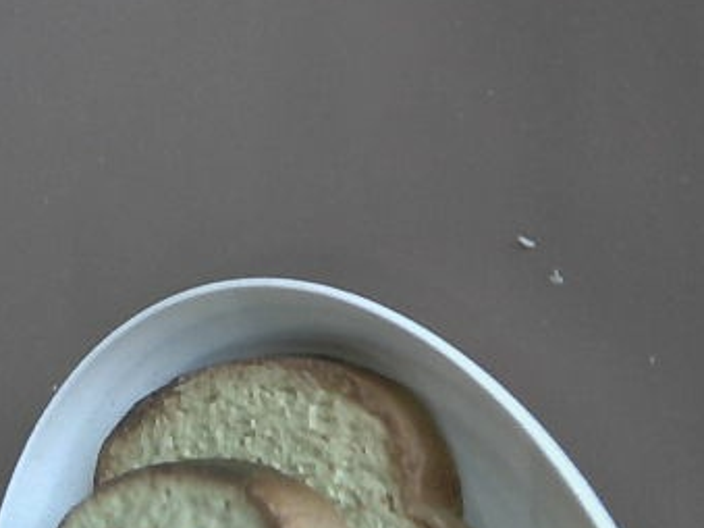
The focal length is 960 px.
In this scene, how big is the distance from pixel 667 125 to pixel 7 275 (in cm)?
22.9

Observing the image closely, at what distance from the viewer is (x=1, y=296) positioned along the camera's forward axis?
0.33 metres

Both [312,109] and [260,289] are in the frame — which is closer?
[260,289]

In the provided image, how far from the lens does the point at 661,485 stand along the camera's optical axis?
193 millimetres

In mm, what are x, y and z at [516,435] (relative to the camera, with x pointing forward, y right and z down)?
(187, 31, 32)

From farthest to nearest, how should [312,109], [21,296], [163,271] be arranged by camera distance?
[21,296], [163,271], [312,109]

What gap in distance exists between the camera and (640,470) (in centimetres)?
19.6

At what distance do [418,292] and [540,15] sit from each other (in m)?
0.07

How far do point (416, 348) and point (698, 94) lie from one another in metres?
0.08

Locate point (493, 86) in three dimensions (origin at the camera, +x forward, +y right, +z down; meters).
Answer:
(0.221, 0.032, -0.041)

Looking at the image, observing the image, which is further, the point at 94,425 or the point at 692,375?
the point at 94,425

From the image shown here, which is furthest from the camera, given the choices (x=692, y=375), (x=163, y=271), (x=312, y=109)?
(x=163, y=271)

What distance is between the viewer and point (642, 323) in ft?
0.65

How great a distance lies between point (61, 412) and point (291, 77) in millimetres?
111

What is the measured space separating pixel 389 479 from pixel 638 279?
65mm

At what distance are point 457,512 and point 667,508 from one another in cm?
4.2

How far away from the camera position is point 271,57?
26.4 centimetres

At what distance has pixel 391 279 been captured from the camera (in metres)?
0.23

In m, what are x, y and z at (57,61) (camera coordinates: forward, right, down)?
(0.323, -0.102, -0.070)

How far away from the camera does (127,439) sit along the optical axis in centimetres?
25.2

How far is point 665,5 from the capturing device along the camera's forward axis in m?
0.20

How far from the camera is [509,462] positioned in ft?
0.66

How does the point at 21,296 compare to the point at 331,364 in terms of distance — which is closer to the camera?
the point at 331,364
